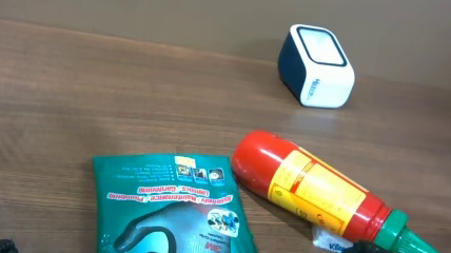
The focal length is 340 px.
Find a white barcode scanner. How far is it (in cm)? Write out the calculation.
Location: (315, 67)
Opposite edges: (278, 62), (353, 70)
Apparent span = sqrt((353 - 278)^2 + (70 - 62)^2) = 75 px
Physical span: about 11.9 cm
Distance = focal length * physical span / apparent span = 340 * 11.9 / 75 = 53.9 cm
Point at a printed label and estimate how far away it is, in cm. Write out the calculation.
Location: (310, 190)
Opposite edges: (278, 169), (352, 215)
Apparent span = sqrt((352 - 278)^2 + (215 - 169)^2) = 87 px
Physical span: about 7.2 cm
Distance = focal length * physical span / apparent span = 340 * 7.2 / 87 = 28.1 cm
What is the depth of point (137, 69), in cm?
51.5
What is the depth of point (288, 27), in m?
0.612
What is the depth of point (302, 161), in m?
0.310
